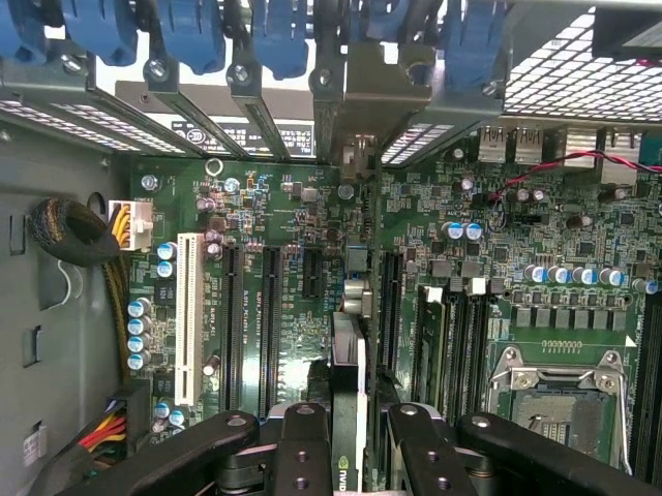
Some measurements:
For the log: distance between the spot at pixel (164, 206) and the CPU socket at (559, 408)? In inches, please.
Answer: 9.3 in.
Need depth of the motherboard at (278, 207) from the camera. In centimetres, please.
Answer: 21.0 cm.
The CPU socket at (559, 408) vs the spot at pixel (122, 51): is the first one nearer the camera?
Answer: No.
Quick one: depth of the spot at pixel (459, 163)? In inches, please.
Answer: 8.2 in.
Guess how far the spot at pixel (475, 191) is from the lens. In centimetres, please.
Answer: 21.1 cm.
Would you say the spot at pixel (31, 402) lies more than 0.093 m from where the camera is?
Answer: Yes.
